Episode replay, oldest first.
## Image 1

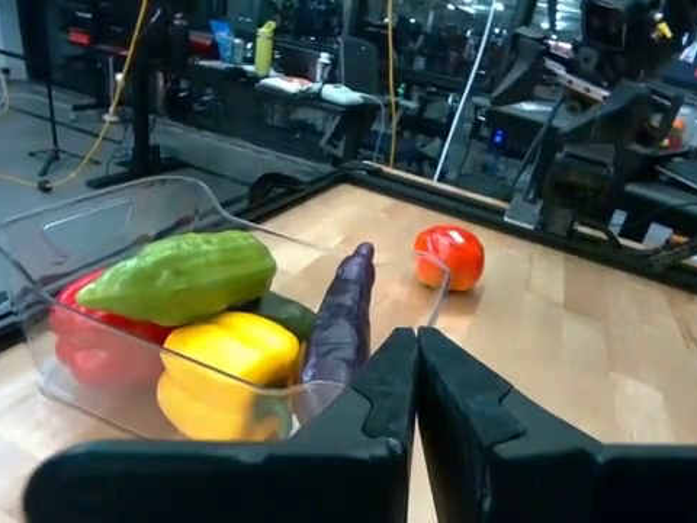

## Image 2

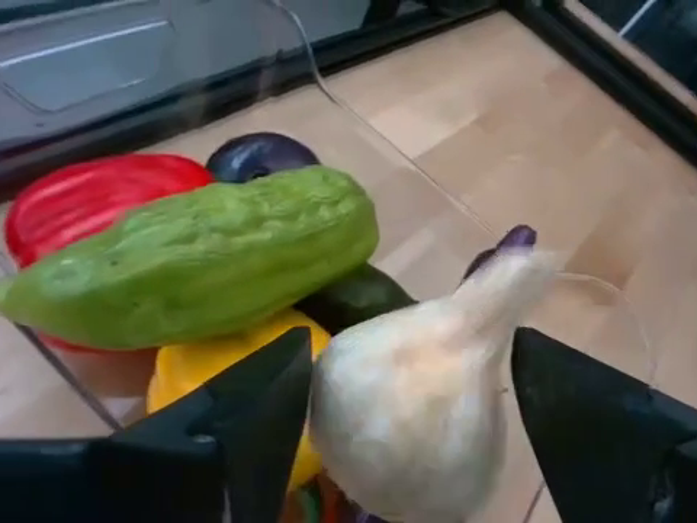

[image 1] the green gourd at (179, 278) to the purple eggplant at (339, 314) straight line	9.4 centimetres
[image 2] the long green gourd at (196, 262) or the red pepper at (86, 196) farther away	the red pepper
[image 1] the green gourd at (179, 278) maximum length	11.3 centimetres
